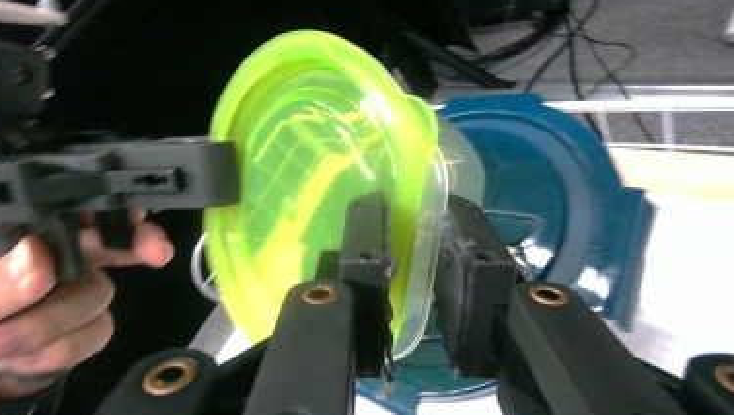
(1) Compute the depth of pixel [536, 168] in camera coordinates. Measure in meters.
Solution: 0.181 m
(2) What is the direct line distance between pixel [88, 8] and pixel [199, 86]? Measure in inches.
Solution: 11.4 in
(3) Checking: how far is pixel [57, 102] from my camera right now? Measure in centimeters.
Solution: 93.0 cm
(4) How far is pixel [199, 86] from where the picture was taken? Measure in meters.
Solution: 1.141 m
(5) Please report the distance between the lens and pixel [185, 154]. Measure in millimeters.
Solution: 144 mm
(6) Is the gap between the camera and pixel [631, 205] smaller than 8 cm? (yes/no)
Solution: No
